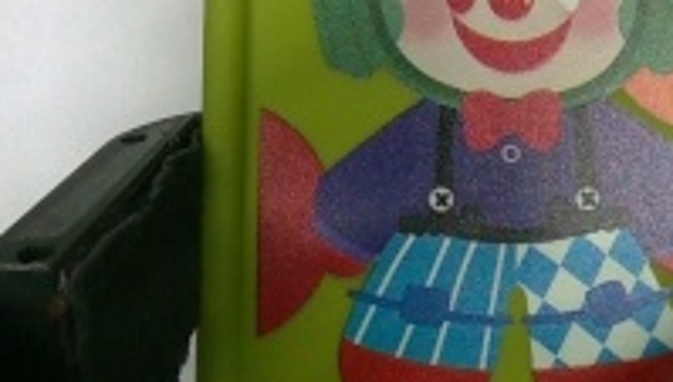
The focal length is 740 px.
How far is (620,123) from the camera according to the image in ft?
0.261

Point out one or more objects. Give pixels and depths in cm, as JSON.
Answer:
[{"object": "case", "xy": [508, 150], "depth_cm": 8.1}]

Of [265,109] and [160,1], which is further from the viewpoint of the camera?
[160,1]

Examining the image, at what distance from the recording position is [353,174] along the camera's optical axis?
0.274 ft

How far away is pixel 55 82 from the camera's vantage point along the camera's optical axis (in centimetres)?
17.3

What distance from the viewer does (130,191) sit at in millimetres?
78

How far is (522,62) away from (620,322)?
0.031 metres

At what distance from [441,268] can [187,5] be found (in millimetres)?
113

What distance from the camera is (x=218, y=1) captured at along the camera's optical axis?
0.278 feet

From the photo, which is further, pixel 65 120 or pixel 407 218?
pixel 65 120

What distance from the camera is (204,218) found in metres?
0.087

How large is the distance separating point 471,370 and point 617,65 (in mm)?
38

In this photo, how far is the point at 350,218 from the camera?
0.084 meters

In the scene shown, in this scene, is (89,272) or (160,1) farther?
(160,1)

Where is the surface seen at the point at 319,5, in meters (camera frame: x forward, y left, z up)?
(0.084, 0.002, 0.021)

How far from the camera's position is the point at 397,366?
82mm

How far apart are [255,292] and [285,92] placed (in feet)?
0.074

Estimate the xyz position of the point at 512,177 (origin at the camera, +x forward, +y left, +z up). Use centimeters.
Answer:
(8.1, -2.0, 0.2)
